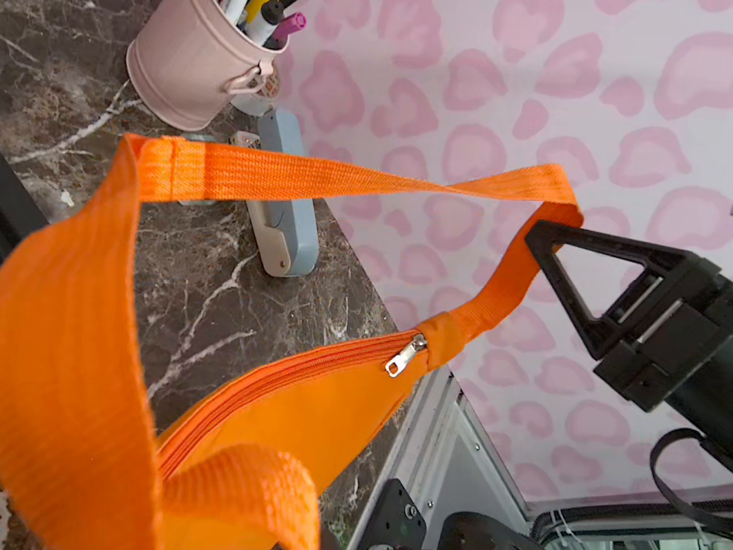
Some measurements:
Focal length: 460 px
Which sits in front relative to the camera, the surface at (91, 62) or the surface at (515, 65)? -> the surface at (91, 62)
the depth at the surface at (323, 243)? -> 54.0 cm
Give me the depth of the surface at (450, 60). -> 52.9 cm
